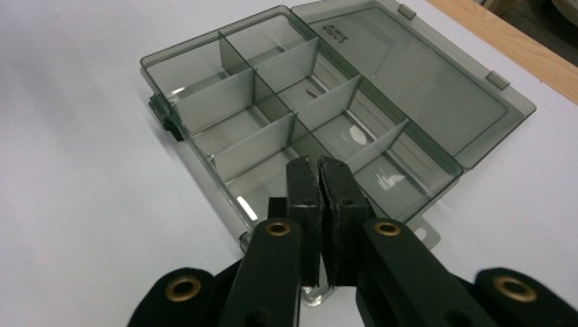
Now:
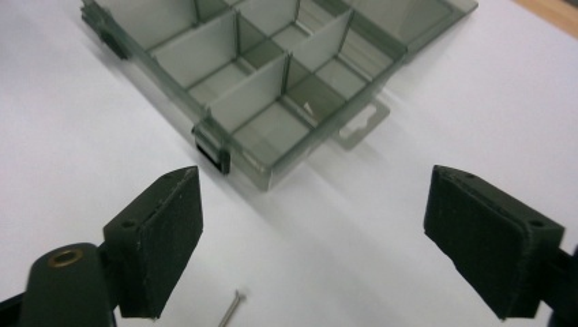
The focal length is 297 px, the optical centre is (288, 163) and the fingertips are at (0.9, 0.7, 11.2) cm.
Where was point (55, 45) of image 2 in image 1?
[120, 118]
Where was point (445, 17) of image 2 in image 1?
[500, 117]
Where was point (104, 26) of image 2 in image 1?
[168, 116]
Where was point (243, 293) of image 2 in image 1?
out of view
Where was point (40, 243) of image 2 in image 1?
out of view
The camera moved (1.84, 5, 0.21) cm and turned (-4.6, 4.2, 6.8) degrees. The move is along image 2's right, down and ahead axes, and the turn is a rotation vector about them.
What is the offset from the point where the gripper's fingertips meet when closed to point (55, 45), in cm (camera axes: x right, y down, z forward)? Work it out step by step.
Same point in image 1: (120, 118)
Lens distortion: small
Without the rotation = (120, 118) rotated by (4.6, -4.2, -6.8) degrees = (82, 114)
Parallax in y = 114 - 45 = 69 px
Pixels from centre = 114 - 163 = -49 px
Depth = (focal length * move down - pixels from centre * move ahead) / parallax = (297 * 5 - (-49) * 0.21) / 69 = (1485 - (-10.29)) / 69 = 1495.29 / 69 = 21.7 cm
Right of the camera: about -17.2 cm
Down from the camera: about -8.7 cm
Offset = (right, down, depth) - fingertips = (-17.2, -8.7, 21.7) - (0.9, 0.7, 11.2) = (-18.1, -9.4, 10.5) cm
Between the fingers? no
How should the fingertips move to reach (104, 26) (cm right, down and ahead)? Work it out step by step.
Same point in image 1: (168, 116)
Lens distortion: small
Without the rotation = (168, 116) rotated by (4.6, -4.2, -6.8) degrees = (133, 106)
Parallax in y = 106 - 26 = 80 px
Pixels from centre = 106 - 163 = -57 px
Depth = (focal length * move down - pixels from centre * move ahead) / parallax = (297 * 5 - (-57) * 0.21) / 80 = (1485 - (-11.97)) / 80 = 1496.97 / 80 = 18.7 cm
Right of the camera: about -11.8 cm
Down from the camera: about -8.7 cm
Offset = (right, down, depth) - fingertips = (-11.8, -8.7, 18.7) - (0.9, 0.7, 11.2) = (-12.7, -9.4, 7.5) cm
Between the fingers? no
